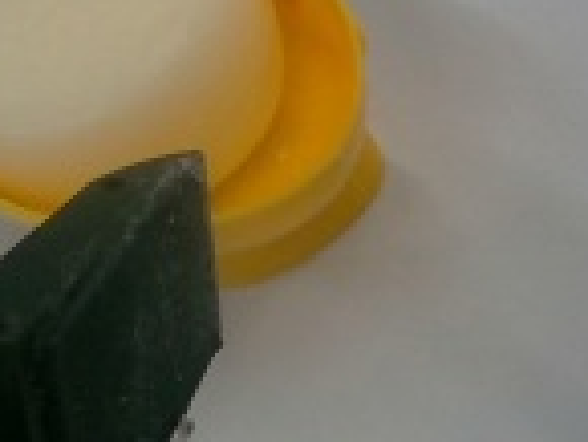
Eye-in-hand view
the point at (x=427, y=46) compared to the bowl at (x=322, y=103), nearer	The bowl at (x=322, y=103)
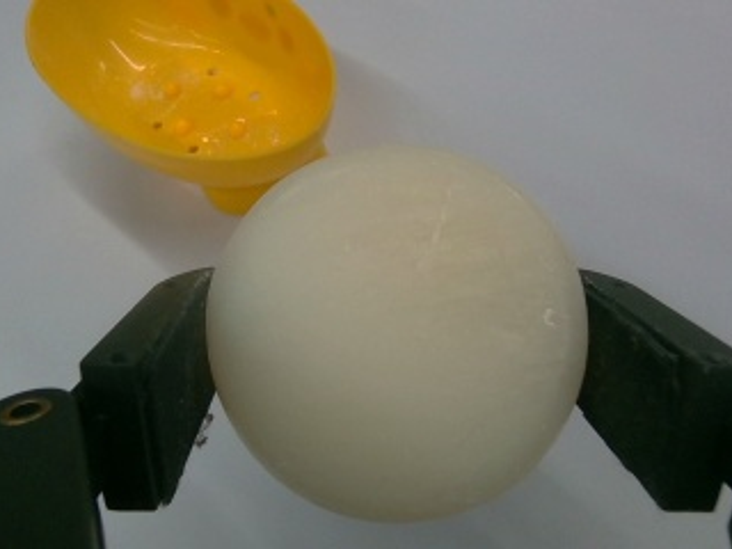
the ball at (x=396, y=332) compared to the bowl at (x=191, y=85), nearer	The ball
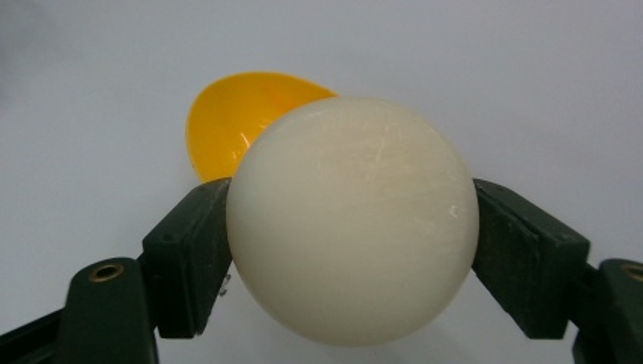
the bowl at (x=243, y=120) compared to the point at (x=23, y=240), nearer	The bowl at (x=243, y=120)
